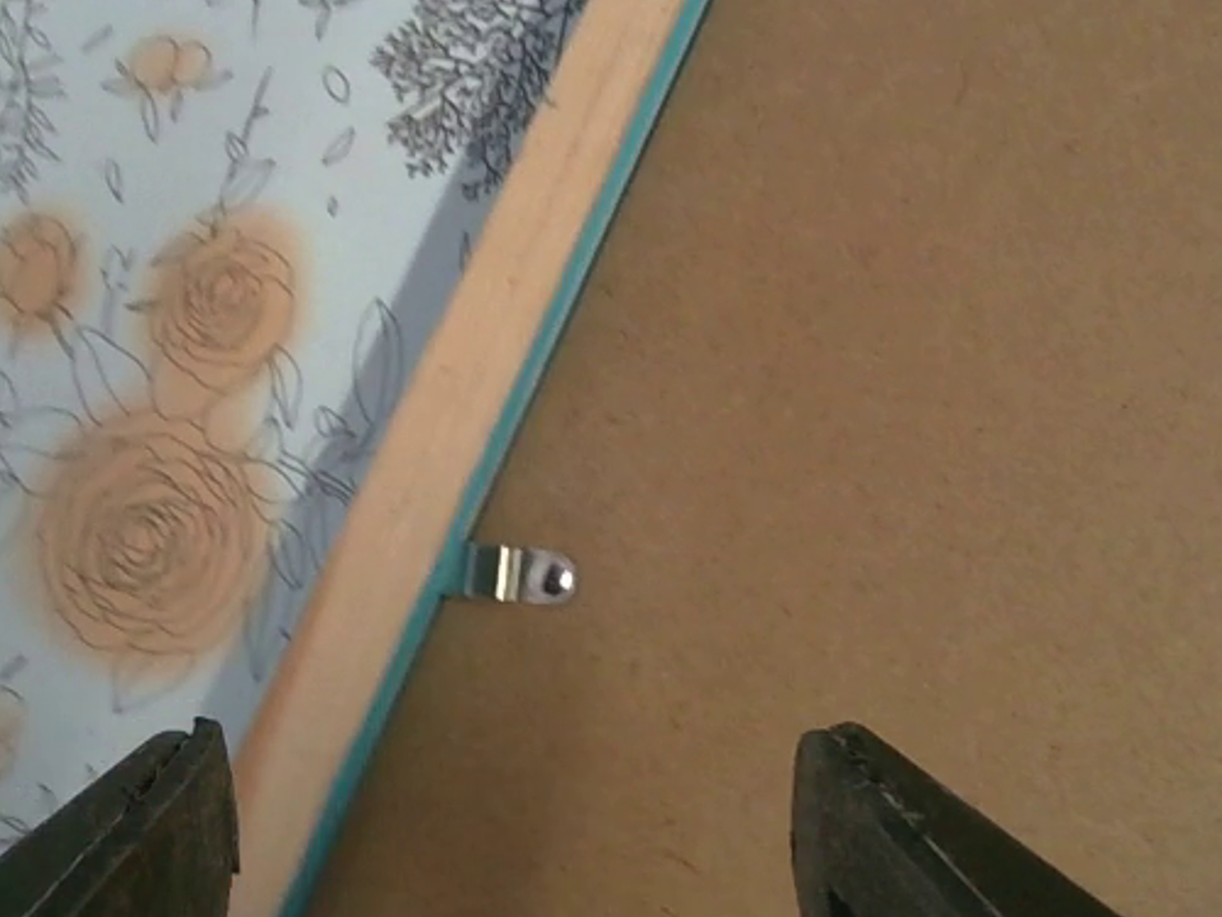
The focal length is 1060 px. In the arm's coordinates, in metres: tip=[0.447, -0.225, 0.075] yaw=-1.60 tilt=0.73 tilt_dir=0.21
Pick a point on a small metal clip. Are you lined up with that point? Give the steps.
Small metal clip: at (509, 573)
Where the gripper would land if lowered straight down: (595, 752)
Gap right in the image ≈ -0.011 m
Gap up in the image ≈ 0.025 m
Image right, in the arm's axes = (cos(yaw), sin(yaw)) = (cos(-1.60), sin(-1.60)) = (-0.029, -1.000)
Image up, in the arm's axes = (-sin(yaw), cos(yaw)) = (1.000, -0.029)
Move = gap right × image right + gap up × image up = -0.011 × (-0.029, -1.000) + 0.025 × (1.000, -0.029) = (0.025, 0.010) m
Goal = tip + move = (0.447, -0.225) + (0.025, 0.010) = (0.472, -0.215) m
Distance to move = √(0.025² + 0.010²) = 0.027 m
Lined up (within 0.02 m)? 0.027 ≥ 0.02, so no
